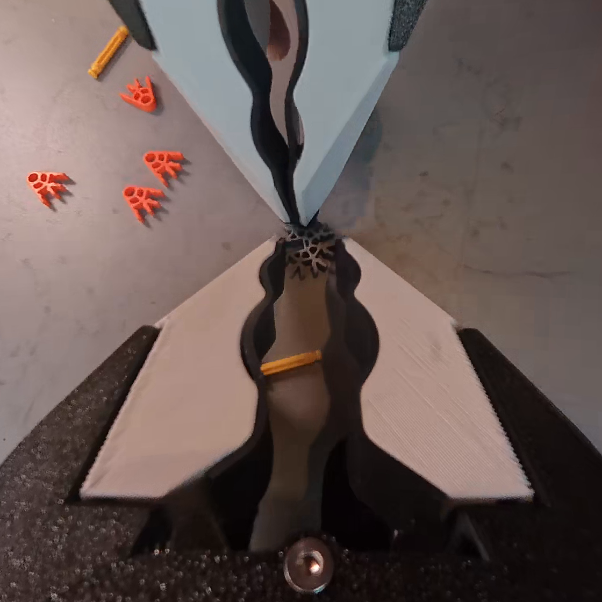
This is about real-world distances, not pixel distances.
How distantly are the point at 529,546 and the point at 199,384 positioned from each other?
0.192 ft

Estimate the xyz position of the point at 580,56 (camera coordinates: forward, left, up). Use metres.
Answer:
(0.165, -0.112, 0.097)

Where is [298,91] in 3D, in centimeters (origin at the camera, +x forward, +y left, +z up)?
(10.7, 0.0, 5.2)

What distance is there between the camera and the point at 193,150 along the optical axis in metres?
0.168

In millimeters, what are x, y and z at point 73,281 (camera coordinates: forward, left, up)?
(159, 81, 7)

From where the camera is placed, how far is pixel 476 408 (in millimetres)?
77

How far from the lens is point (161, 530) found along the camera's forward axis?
63 millimetres

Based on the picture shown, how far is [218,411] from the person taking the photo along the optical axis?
77 mm

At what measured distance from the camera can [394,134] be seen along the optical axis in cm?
16.4

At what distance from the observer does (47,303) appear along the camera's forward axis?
15.8 cm

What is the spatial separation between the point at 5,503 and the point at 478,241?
0.145 m

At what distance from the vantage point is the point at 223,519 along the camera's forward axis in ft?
0.238

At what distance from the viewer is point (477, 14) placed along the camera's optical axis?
174mm

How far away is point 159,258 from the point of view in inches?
6.25
